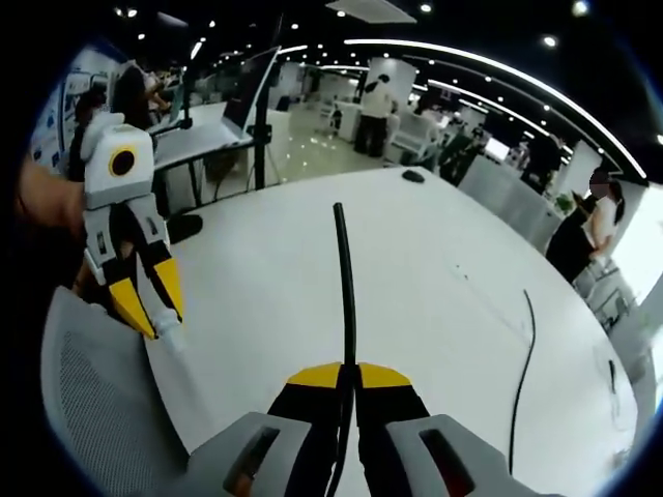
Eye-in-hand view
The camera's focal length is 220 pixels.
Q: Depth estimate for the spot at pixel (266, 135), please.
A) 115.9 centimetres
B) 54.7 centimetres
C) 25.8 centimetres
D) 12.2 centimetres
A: B
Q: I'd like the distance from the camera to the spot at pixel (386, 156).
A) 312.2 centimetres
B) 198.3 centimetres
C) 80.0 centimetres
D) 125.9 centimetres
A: A
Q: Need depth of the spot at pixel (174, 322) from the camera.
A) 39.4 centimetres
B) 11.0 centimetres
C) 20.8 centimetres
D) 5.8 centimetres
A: B
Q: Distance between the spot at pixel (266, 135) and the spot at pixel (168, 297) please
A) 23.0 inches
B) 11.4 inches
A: A
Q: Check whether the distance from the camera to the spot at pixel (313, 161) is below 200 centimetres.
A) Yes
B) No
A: B
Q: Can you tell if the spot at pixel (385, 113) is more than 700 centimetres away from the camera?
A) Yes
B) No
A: B
